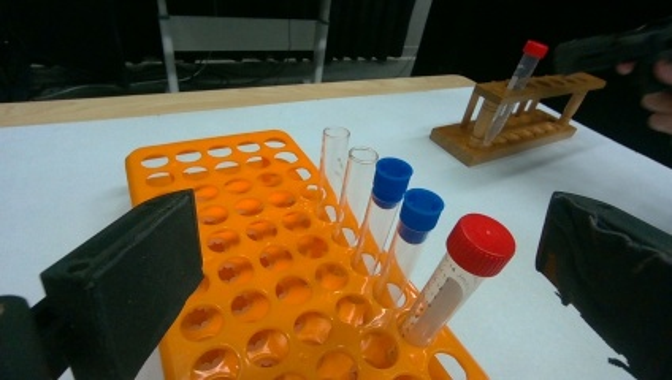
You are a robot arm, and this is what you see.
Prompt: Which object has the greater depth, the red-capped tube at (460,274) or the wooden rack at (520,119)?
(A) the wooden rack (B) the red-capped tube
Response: (A)

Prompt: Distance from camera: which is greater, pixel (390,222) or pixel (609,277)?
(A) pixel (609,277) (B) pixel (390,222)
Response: (B)

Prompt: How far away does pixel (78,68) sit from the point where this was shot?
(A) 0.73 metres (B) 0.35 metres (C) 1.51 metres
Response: (C)

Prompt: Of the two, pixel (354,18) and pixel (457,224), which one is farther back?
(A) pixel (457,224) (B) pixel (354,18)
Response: (B)

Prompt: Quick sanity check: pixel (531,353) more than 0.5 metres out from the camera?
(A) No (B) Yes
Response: (A)

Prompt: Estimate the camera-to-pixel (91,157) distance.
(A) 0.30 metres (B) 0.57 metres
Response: (A)

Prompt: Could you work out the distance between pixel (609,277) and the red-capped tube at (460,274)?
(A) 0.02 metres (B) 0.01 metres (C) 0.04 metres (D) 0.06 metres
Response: (D)

